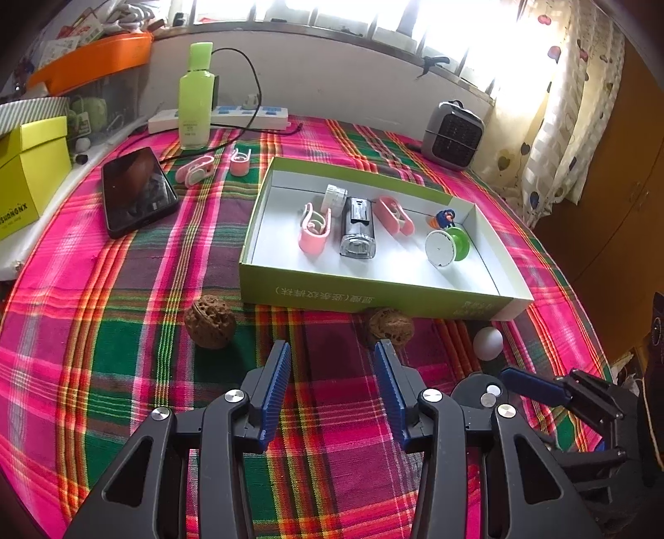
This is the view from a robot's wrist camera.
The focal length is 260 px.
Query: Looking at this photo, what's the depth of the walnut @ (390, 324)? Round it.
Result: 14 cm.
Query: Estimate the real-world distance between the green bottle @ (197, 100) and the grey heater @ (452, 135). Round it.
Result: 44 cm.
Query: The power strip @ (220, 118) — depth? Round it.
Result: 33 cm.
Query: How far back from the lens is the grey heater @ (452, 135)? Round it.
Result: 40 cm.
Query: The green bottle @ (197, 100) is how far from the camera? Round it.
Result: 23 cm.
Query: Report the depth value at the surface at (186, 212). Round it.
Result: 20 cm.
Query: Is the black phone @ (137, 191) further away from the camera than the shallow green-and-white box @ (374, 297)? Reply YES or NO.
Result: YES.
Query: If I'm looking through this camera, how far away is the surface at (314, 315)? Round it.
Result: 16 cm.
